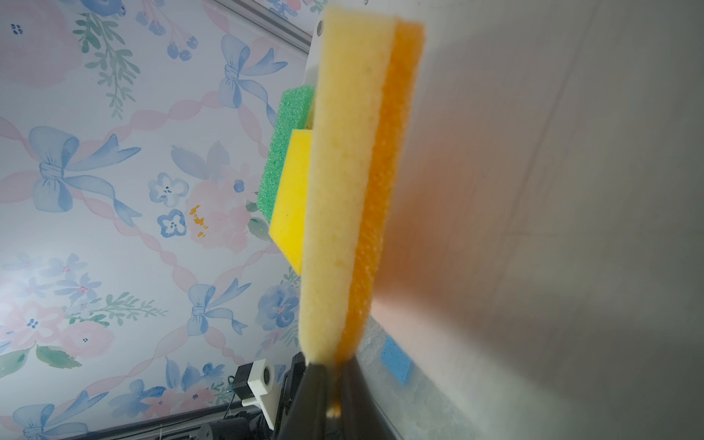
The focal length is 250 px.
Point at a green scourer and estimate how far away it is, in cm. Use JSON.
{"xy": [297, 98], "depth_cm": 21.6}
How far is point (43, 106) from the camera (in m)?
0.430
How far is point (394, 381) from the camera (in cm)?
53.4
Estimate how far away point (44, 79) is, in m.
0.426
